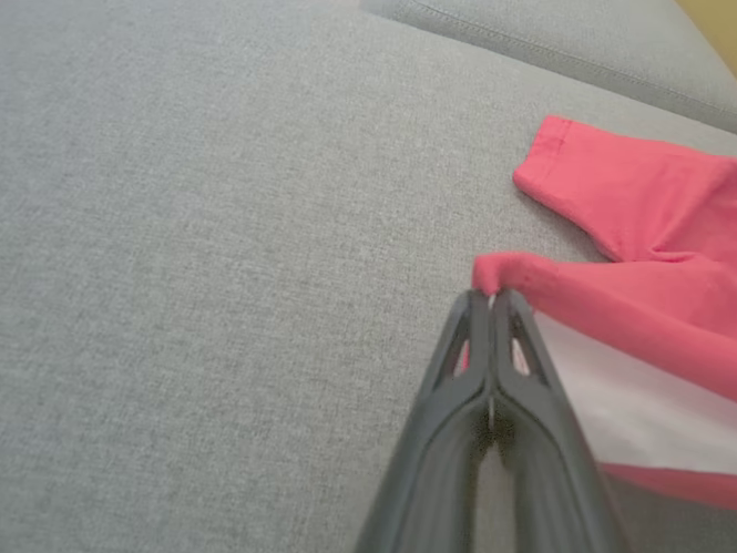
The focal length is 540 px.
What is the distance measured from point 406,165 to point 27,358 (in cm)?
19.0

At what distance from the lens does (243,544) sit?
0.188 meters

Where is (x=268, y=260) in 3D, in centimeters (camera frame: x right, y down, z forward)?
(-4.2, -0.7, 24.9)

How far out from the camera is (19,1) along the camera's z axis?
1.238 ft

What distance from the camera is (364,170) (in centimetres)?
29.8

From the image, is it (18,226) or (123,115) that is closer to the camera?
(18,226)

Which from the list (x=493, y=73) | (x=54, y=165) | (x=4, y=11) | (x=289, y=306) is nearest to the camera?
(x=289, y=306)

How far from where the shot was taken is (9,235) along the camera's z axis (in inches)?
9.49

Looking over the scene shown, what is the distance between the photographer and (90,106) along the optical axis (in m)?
0.301

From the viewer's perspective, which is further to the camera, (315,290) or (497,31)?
(497,31)

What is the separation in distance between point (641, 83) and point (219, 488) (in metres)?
0.659

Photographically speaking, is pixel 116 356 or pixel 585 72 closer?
pixel 116 356

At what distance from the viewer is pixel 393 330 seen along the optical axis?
0.236 metres

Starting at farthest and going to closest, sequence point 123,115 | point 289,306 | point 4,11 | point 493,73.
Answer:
point 493,73, point 4,11, point 123,115, point 289,306

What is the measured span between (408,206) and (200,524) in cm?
16.7

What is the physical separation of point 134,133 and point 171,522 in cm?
18.7

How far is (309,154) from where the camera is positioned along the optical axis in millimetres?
299

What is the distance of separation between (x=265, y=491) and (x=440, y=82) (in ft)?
0.980

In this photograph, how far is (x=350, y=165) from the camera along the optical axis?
0.299 m

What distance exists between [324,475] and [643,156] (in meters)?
0.268

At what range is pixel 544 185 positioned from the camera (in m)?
0.304

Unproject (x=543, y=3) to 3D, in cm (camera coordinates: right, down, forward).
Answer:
(22.0, -35.1, 65.0)

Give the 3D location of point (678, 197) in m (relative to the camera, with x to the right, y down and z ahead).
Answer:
(0.184, -0.047, 0.292)
